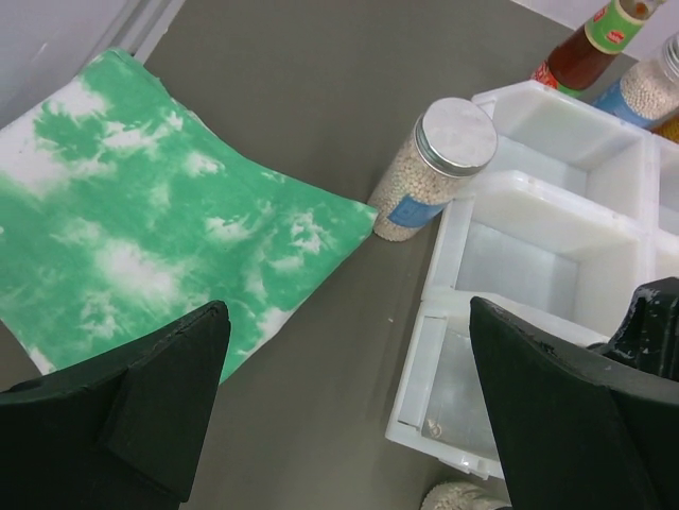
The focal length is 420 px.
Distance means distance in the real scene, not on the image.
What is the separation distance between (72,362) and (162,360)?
247 mm

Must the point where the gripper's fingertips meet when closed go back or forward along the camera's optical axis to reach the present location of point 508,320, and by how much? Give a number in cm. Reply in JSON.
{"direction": "back", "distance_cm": 3.1}

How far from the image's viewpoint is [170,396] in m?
0.10

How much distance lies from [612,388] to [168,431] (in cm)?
9.6

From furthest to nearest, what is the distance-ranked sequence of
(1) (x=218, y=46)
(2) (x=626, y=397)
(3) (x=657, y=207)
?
(1) (x=218, y=46) > (3) (x=657, y=207) > (2) (x=626, y=397)

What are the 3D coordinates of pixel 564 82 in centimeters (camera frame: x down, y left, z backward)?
(-17.5, -22.2, -41.4)

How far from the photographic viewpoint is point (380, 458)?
0.35 meters

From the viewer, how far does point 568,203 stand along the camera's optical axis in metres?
0.37

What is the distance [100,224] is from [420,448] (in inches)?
11.95

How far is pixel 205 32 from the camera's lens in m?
0.44

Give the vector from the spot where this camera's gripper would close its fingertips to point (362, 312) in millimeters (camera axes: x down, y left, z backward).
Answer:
(34, -15, -236)

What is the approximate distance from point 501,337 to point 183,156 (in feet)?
1.04

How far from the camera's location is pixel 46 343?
0.29 m

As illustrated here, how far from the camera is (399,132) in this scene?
45.4cm

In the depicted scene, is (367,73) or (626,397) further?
(367,73)

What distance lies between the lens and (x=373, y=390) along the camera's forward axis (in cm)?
36.6

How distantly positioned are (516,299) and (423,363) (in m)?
0.14

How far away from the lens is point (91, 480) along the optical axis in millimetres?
72

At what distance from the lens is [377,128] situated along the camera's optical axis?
45.0cm

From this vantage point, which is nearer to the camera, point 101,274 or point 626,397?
point 626,397

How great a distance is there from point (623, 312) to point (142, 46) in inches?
21.06

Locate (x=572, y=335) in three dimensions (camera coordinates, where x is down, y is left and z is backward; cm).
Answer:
(6.4, -18.5, -33.4)

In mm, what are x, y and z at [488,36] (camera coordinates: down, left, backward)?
(-282, -185, -529)

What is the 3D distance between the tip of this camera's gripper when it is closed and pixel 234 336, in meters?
0.20

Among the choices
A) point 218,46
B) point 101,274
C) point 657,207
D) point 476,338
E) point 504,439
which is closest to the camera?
point 504,439

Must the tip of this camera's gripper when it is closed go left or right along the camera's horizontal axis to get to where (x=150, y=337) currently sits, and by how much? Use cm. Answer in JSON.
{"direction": "left", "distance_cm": 5.1}

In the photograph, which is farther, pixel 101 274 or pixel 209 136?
pixel 209 136
